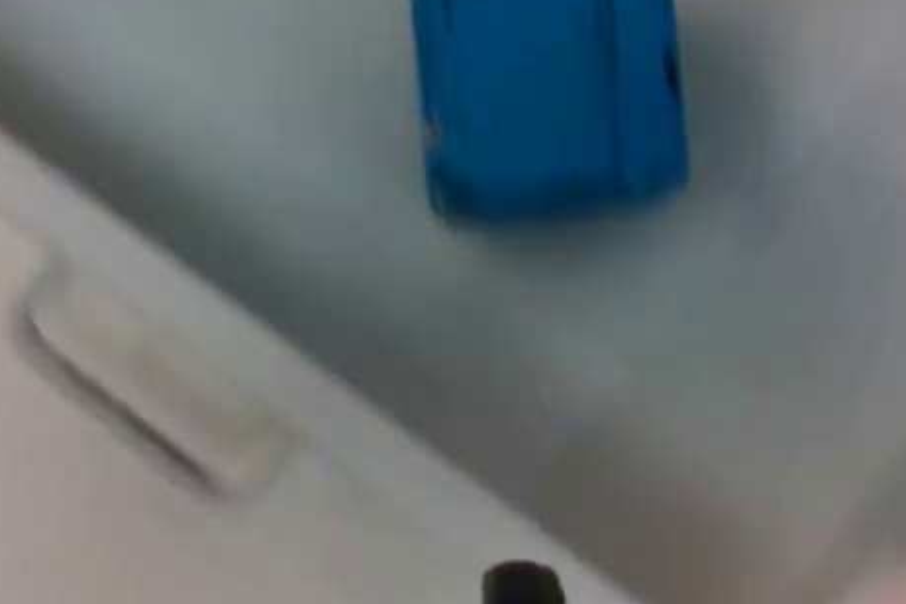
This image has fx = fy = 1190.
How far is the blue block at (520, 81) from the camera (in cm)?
22.4
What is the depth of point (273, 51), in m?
0.290
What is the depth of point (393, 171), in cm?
28.6
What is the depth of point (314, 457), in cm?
27.7
